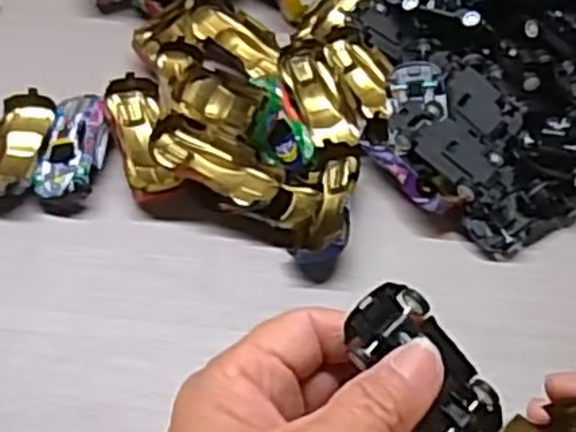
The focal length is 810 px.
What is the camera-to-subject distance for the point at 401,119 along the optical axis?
1.290 ft

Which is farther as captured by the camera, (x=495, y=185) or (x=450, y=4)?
(x=450, y=4)

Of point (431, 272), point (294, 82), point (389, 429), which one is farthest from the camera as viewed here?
point (294, 82)

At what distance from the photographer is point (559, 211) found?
15.30 inches

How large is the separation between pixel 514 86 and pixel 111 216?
21.4 cm

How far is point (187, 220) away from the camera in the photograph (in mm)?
391

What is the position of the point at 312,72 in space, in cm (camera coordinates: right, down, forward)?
(1.4, -7.8, 43.4)

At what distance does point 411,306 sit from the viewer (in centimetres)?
27.8

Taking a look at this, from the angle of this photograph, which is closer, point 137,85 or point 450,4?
point 137,85

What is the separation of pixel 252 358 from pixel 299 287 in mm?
109

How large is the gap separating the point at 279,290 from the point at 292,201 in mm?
44

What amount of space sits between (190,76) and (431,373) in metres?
0.224

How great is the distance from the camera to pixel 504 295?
1.226 feet

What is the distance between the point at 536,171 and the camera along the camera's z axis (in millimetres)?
384

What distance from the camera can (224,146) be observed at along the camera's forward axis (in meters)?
0.396

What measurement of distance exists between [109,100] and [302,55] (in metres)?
0.104

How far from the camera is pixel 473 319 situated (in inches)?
14.56

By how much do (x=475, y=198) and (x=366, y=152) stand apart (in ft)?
0.192

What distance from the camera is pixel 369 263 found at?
1.256 feet

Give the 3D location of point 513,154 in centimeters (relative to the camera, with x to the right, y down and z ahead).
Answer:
(11.3, -3.1, 39.9)

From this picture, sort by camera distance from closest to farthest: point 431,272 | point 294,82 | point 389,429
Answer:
point 389,429, point 431,272, point 294,82

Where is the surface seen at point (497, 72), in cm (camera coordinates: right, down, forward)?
(11.1, -7.6, 41.9)

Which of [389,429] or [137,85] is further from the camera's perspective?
[137,85]
